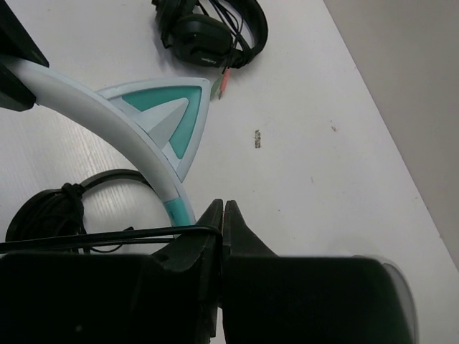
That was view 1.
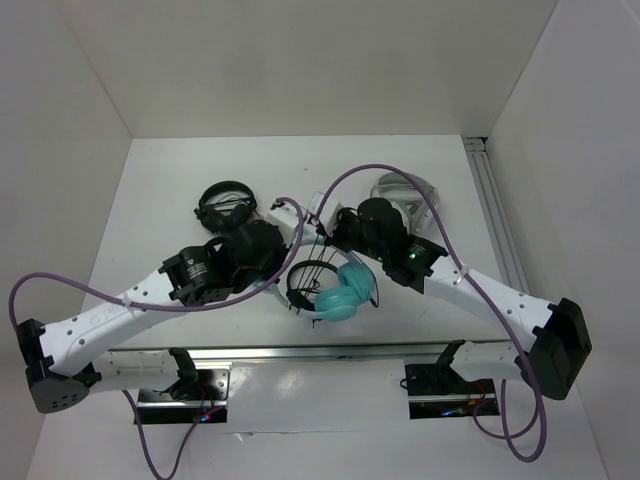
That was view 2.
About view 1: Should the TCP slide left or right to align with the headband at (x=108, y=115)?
left
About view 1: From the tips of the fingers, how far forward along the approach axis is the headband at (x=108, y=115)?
around 0.6 centimeters
